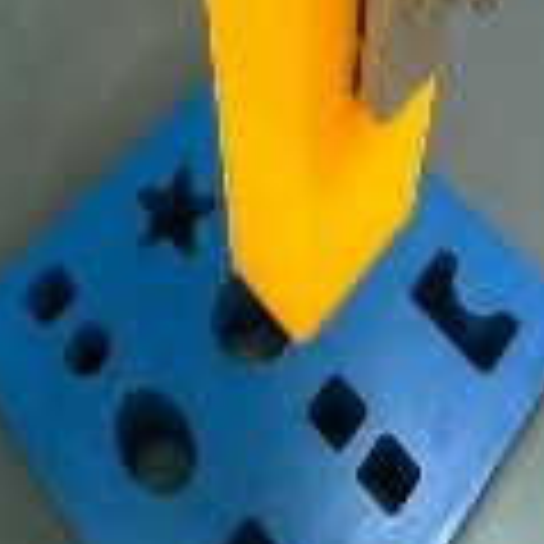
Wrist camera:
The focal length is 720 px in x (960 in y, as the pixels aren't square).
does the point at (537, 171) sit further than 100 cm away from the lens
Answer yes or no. No
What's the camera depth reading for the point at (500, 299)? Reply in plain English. From the lens, the point at (500, 299) is about 36.7 cm away.
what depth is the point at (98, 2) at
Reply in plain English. The camera sees the point at (98, 2) at a depth of 43.9 cm.
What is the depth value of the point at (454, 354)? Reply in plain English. The camera is separated from the point at (454, 354) by 35.6 cm.
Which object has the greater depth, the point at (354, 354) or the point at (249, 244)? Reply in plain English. Comparing the point at (354, 354) with the point at (249, 244), the object at greater depth is the point at (354, 354).
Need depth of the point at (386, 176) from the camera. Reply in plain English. The camera sees the point at (386, 176) at a depth of 17.6 cm.
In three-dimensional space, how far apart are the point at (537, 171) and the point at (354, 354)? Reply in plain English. The Euclidean distance from the point at (537, 171) to the point at (354, 354) measures 18.4 cm.
